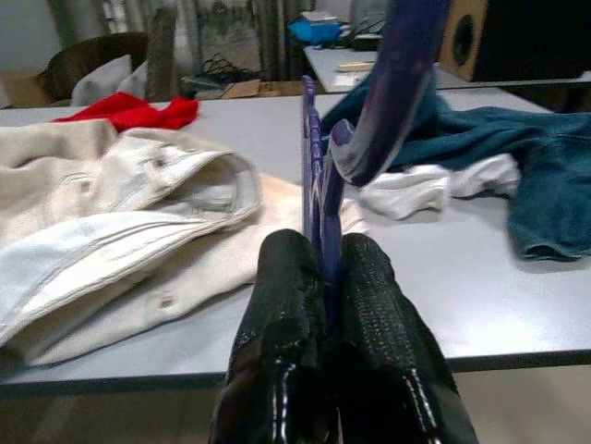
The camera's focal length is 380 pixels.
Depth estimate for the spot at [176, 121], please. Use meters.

roughly 0.685 m

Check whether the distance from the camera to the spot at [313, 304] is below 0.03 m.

no

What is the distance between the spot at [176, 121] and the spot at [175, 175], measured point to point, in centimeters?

roughly 39.2 cm

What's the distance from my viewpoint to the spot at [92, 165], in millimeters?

roughly 470 mm

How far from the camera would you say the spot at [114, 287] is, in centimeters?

roughly 25.8 cm

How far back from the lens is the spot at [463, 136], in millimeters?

roughly 431 mm

